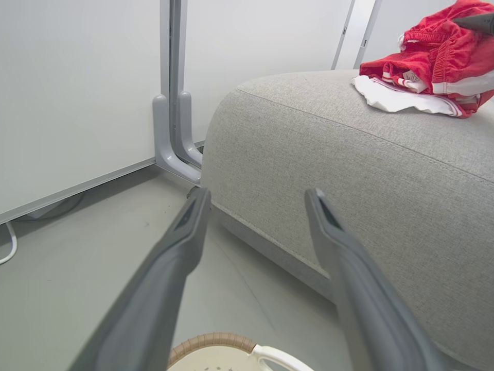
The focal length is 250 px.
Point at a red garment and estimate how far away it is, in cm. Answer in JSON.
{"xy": [456, 58], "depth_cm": 33.7}
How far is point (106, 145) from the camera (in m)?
0.541
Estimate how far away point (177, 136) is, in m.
0.710
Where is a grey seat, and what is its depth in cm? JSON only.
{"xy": [463, 202], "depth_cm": 26.2}
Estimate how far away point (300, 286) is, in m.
0.507
